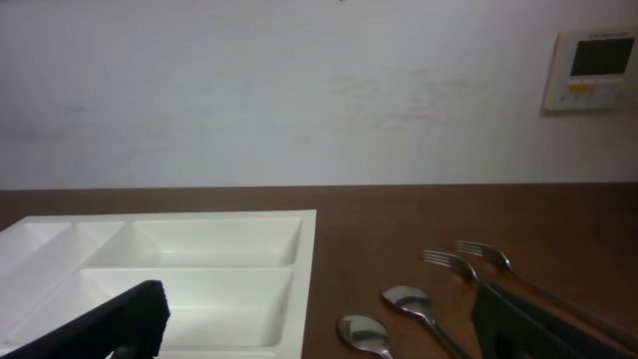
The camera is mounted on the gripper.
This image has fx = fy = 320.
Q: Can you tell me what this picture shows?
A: A white divided tray sits on a brown tabletop beside some spoons and forks, with a pale wall behind and the dark tips of a gripper at the bottom edge.
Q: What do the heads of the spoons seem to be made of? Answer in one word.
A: Metal
Q: how far is it the spot at (524, 143) to the wall control panel at (595, 68)
Measure in mm.
A: 149
Q: Where along the depth axis is the wall control panel at (595, 68), counting from the camera? Measure in mm.
A: 513
Q: the spot at (31, 76) vs the spot at (471, 330), which is further away
A: spot at (31, 76)
Q: What's the distance to the spot at (246, 335) from the camera position? Measure in mm.
A: 320
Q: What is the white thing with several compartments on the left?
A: It is a divided tray, like a cutlery organizer.
